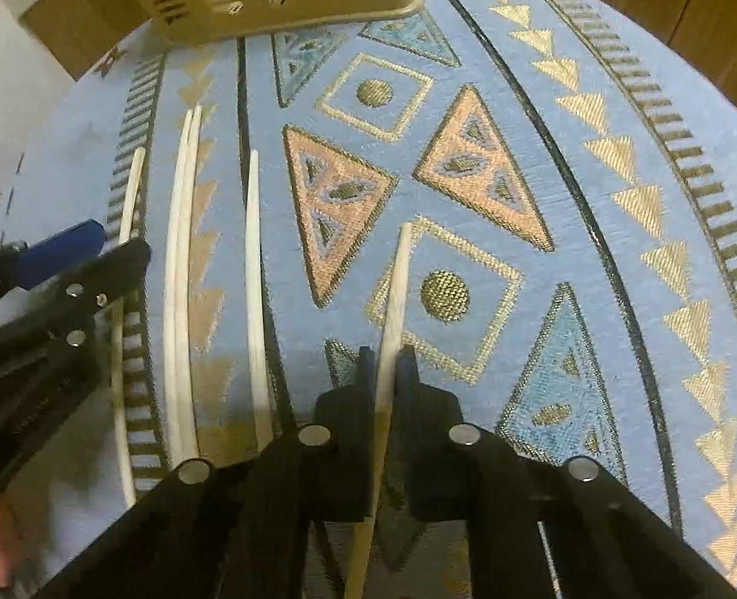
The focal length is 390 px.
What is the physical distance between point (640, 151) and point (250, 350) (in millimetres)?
184

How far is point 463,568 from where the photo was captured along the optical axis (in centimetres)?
10.6

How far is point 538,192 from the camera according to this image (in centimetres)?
13.4

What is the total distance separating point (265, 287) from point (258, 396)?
4.0 cm

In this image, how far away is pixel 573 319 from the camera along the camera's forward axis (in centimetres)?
12.1

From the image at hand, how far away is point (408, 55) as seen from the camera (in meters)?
0.161

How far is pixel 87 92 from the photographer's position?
0.212 metres

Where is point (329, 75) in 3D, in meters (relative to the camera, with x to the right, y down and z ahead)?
(-0.020, -0.108, 0.165)

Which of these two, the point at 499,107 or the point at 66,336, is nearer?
the point at 66,336

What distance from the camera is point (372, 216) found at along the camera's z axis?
14.2cm

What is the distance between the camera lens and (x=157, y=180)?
0.546 feet

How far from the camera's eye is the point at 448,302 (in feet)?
0.426

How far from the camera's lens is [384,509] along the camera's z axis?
11.6cm

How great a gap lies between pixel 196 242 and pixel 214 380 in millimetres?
59

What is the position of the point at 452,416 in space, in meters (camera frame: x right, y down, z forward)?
(0.019, 0.028, 0.086)

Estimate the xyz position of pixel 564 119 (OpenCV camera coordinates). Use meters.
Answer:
(0.086, -0.078, 0.140)

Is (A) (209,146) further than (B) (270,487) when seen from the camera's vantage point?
Yes

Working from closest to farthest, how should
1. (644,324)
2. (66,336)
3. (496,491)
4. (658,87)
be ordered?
1. (496,491)
2. (66,336)
3. (644,324)
4. (658,87)

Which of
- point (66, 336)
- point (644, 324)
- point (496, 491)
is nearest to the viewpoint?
point (496, 491)

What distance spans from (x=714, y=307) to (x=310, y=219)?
17.2 centimetres

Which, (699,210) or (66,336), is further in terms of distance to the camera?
(699,210)

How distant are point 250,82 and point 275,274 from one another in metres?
0.112

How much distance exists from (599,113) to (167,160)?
0.696 ft
